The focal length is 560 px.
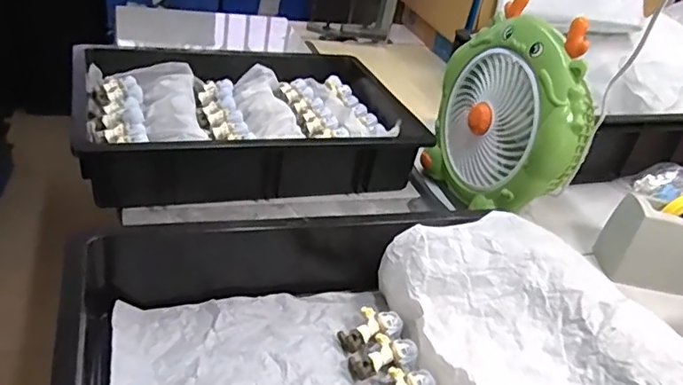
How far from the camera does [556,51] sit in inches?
23.79

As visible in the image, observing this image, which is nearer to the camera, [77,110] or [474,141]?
[77,110]

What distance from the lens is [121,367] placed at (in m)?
0.445

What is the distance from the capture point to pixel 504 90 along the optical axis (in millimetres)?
663

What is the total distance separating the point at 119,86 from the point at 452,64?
0.465 metres

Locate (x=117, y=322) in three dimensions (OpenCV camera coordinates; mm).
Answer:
(-188, 109, 474)

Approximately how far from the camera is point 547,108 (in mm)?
599

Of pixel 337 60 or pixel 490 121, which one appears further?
pixel 337 60

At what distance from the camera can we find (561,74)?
0.593 meters

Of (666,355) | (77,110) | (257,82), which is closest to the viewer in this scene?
(666,355)

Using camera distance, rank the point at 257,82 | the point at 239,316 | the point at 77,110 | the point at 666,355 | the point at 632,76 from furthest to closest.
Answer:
the point at 632,76, the point at 257,82, the point at 77,110, the point at 239,316, the point at 666,355

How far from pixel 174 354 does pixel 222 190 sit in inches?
9.33

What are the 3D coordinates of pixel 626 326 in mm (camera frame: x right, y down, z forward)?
(229, 108, 452)

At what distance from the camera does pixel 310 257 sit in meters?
0.594

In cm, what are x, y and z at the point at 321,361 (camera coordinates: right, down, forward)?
(-1.7, 14.5, 48.4)

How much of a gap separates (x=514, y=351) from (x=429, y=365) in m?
0.072

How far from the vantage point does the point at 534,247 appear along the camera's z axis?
1.699 ft

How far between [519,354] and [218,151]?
372mm

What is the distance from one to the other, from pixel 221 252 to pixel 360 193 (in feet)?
0.730

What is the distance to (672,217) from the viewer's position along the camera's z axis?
0.637 m

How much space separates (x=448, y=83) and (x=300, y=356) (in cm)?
43.5

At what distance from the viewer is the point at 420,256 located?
51.7 cm

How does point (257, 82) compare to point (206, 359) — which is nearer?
point (206, 359)
